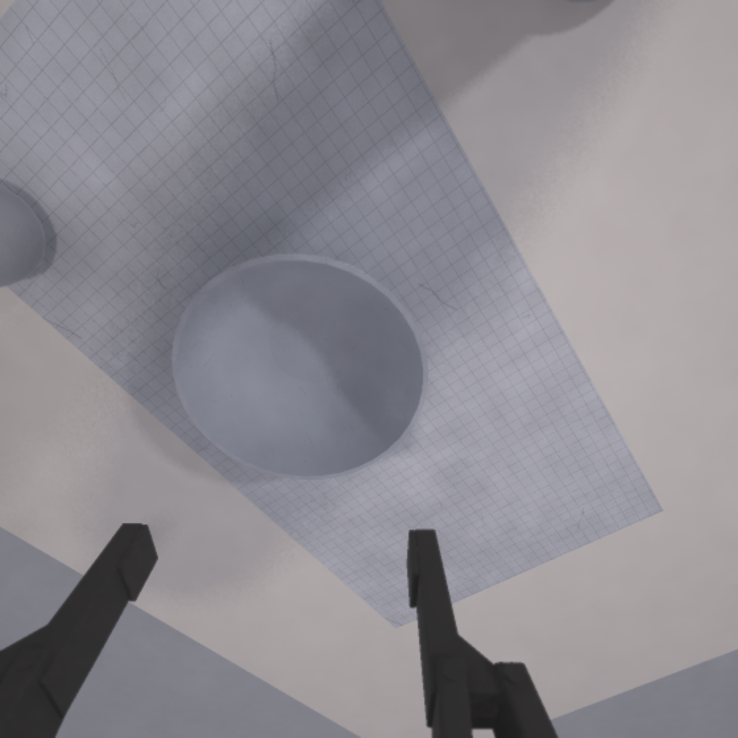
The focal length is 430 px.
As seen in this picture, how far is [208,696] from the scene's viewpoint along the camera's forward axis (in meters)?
1.90

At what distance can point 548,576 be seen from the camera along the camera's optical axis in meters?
0.40

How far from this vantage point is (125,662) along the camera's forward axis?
1.78m

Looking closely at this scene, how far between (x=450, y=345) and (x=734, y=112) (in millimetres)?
196

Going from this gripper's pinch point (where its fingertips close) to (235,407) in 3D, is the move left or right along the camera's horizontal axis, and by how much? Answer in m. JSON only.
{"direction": "left", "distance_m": 0.056}

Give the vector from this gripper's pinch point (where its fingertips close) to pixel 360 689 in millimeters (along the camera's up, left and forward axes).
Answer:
(-301, -21, 336)

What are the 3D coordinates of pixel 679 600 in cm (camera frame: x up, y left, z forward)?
(-22.3, -30.0, 41.7)

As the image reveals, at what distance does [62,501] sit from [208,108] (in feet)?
1.06

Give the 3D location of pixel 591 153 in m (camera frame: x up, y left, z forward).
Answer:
(0.119, -0.123, 0.239)

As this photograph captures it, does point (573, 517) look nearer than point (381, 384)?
No

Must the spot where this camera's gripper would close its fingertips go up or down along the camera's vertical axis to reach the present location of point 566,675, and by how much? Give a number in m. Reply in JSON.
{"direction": "down", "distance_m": 0.276}

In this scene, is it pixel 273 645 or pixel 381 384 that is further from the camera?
pixel 273 645

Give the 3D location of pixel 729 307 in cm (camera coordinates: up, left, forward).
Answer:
(4.0, -23.5, 28.1)

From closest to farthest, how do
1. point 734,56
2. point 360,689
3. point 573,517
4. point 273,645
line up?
point 734,56 → point 573,517 → point 273,645 → point 360,689

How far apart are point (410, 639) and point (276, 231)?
418mm

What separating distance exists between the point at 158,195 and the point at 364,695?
543 millimetres

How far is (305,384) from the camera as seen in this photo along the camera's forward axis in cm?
29.9

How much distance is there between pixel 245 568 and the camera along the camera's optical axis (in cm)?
39.3

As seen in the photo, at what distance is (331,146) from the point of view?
236 mm

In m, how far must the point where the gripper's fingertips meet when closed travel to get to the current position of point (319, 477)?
0.12

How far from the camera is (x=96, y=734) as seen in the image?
204.9 centimetres

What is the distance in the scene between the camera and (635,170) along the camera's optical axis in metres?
0.24

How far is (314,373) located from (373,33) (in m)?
0.19

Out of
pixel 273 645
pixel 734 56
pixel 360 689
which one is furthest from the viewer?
pixel 360 689

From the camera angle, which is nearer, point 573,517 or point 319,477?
point 319,477

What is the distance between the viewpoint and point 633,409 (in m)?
0.32

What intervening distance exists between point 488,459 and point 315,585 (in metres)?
0.21
